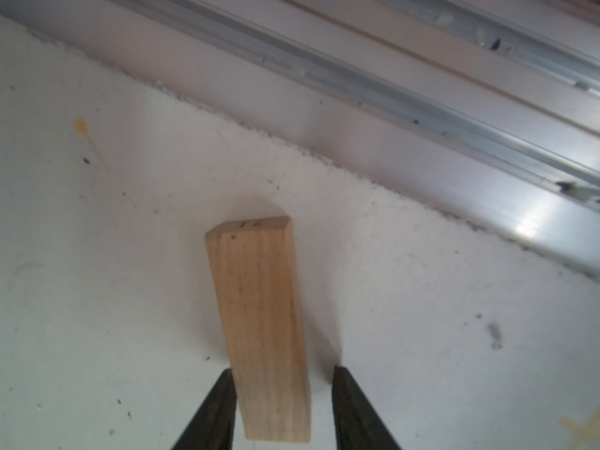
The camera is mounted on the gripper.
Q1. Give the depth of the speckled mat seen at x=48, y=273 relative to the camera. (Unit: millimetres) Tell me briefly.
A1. I'd estimate 98 millimeters.

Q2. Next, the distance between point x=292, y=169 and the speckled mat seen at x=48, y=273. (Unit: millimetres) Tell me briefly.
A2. Best guess: 110 millimeters.

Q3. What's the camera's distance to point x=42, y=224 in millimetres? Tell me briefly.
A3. Its depth is about 93 millimeters.

